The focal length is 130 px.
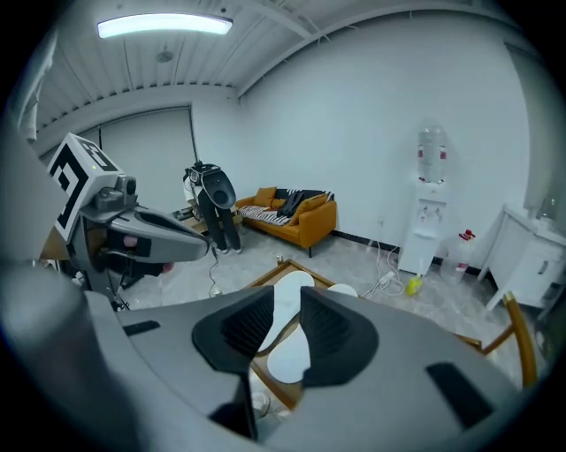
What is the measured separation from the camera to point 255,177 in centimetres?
267.7

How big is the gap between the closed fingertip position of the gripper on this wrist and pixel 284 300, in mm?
259

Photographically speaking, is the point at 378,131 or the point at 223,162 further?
the point at 223,162

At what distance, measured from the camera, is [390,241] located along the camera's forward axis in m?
1.293

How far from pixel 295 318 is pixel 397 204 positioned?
1464mm

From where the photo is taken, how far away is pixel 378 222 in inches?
52.81

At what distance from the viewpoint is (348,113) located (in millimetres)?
1119

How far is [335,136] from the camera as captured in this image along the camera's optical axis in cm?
133.9

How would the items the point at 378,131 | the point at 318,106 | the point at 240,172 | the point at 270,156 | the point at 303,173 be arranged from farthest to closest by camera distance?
1. the point at 240,172
2. the point at 270,156
3. the point at 303,173
4. the point at 318,106
5. the point at 378,131

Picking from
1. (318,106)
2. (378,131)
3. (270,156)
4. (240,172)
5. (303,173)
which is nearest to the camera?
(378,131)

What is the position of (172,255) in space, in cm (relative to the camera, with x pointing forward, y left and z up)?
(9.8, 10.5, -3.1)

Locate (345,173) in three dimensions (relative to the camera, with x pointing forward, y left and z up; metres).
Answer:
(1.440, -0.694, 0.579)

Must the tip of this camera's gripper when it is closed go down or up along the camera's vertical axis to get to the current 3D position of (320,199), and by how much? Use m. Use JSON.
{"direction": "up", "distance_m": 0.313}

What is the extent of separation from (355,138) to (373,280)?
4.758 ft

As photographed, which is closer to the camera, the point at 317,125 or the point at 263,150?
the point at 317,125

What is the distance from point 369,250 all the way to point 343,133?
4.567 feet

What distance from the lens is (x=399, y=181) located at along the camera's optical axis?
104.2cm

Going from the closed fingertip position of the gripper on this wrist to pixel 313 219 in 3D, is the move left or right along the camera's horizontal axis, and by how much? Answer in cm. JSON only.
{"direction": "right", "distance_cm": 29.1}

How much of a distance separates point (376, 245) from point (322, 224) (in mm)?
731

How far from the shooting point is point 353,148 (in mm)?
1261

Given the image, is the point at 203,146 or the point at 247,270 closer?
the point at 247,270

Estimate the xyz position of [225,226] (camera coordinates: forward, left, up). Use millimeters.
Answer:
(1535, 752, -50)

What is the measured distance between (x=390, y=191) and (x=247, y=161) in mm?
2586

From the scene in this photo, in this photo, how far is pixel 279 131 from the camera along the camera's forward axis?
1.889m

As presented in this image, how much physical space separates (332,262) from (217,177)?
1550mm

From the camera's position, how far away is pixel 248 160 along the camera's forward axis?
258.0 centimetres

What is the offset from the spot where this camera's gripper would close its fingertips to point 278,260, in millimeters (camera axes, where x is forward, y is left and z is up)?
(346, 22, -82)
